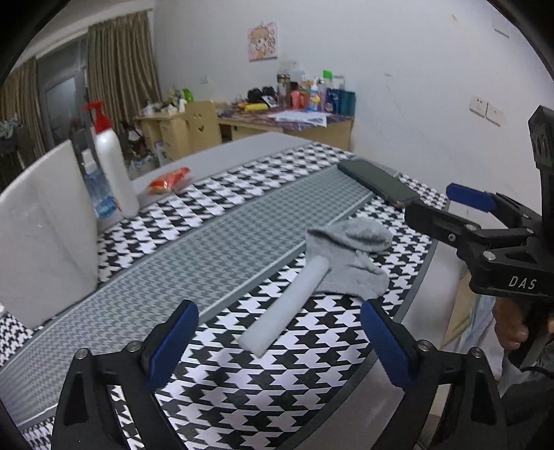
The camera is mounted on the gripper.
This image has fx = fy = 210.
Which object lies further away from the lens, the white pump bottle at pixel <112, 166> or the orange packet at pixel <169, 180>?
The orange packet is the farther one.
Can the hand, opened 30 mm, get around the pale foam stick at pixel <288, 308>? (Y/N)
Y
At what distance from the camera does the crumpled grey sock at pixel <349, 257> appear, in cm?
I'd estimate 21.1 cm.
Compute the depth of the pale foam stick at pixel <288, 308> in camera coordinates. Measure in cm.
I'd say 16.6 cm.
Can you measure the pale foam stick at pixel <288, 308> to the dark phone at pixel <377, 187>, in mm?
The distance is about 258 mm.
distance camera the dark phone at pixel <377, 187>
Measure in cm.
That's 31.6 cm.
